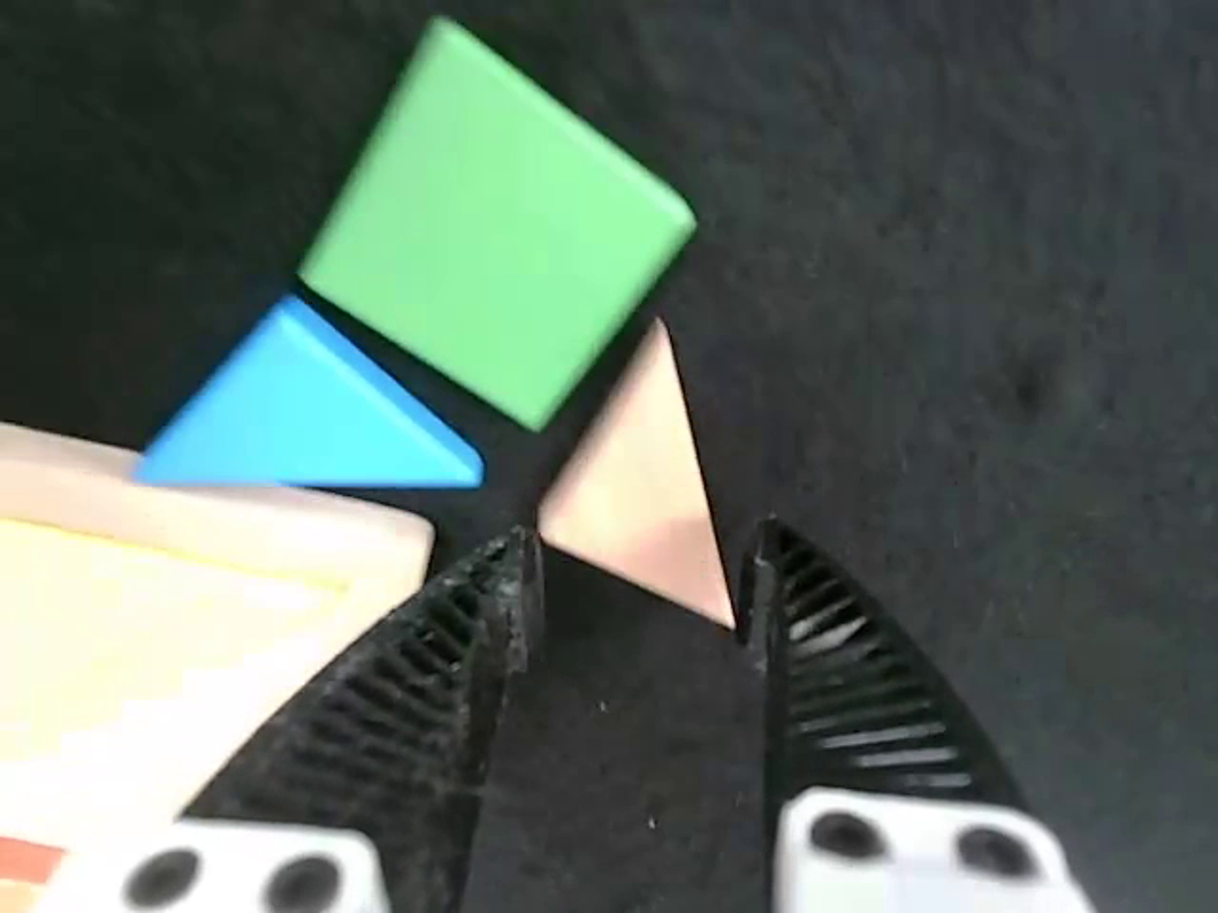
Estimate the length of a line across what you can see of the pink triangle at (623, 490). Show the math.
Actual size: about 2.7 cm
Opposite edges: (540, 509), (699, 473)
Size in pixels = sqrt((699 - 540)^2 + (509 - 473)^2) = 163 px
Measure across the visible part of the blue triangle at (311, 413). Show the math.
Actual size: about 2.7 cm
Opposite edges: (311, 307), (311, 485)
Size in pixels = 485 - 307 = 178 px
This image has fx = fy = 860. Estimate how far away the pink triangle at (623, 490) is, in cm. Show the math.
Depth = focal length * actual size / size in pixels = 860 * 2.7 / 163 = 14.2 cm
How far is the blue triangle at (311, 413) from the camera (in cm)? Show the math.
Depth = focal length * actual size / size in pixels = 860 * 2.7 / 178 = 13.0 cm
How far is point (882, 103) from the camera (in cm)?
12.3
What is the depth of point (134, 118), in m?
0.115
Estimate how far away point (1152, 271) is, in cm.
13.8
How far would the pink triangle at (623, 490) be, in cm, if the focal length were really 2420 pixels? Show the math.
Depth = focal length * actual size / size in pixels = 2420 * 2.7 / 163 = 40.1 cm
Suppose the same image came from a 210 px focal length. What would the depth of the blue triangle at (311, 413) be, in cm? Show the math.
Depth = focal length * actual size / size in pixels = 210 * 2.7 / 178 = 3.2 cm
